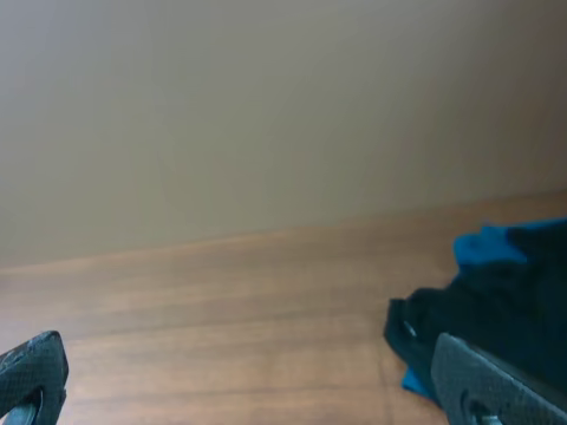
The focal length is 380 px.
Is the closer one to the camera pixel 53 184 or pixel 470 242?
pixel 470 242

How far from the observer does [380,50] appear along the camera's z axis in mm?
514

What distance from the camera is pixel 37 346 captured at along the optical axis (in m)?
0.079

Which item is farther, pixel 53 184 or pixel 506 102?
pixel 53 184

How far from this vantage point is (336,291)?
46.5cm

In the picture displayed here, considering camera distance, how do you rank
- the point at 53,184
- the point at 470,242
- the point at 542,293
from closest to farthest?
the point at 542,293, the point at 470,242, the point at 53,184

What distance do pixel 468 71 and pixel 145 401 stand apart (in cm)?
55.6

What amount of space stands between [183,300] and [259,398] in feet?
0.649

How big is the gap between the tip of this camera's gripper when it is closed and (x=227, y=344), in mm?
333

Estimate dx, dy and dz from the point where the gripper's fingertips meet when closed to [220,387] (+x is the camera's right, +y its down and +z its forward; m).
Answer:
(-0.053, 0.129, 0.259)

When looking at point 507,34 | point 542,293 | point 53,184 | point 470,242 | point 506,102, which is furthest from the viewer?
point 53,184

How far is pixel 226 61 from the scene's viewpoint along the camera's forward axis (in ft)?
1.706

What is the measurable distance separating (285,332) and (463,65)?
0.418 m

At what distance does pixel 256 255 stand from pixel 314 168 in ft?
0.524

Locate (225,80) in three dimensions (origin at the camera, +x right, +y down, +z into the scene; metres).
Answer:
(-0.083, -0.185, 0.532)

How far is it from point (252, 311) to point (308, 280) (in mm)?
86

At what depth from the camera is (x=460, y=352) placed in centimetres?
8.8

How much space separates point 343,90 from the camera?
53.9 cm

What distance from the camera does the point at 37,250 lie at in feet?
2.174

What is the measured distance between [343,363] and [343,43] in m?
0.394

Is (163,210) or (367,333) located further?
(163,210)

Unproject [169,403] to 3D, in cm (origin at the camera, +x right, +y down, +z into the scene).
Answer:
(-10.5, 17.6, 34.5)

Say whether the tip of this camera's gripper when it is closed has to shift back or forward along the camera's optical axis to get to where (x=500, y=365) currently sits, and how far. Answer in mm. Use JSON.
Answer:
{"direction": "back", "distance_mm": 18}

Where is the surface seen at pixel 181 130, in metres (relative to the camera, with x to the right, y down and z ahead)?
(-0.154, -0.123, 0.566)

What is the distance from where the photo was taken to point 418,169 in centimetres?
59.2

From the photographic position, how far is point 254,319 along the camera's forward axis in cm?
44.0

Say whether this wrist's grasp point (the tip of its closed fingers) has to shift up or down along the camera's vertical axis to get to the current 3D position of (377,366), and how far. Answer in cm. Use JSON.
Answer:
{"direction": "down", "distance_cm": 10.5}
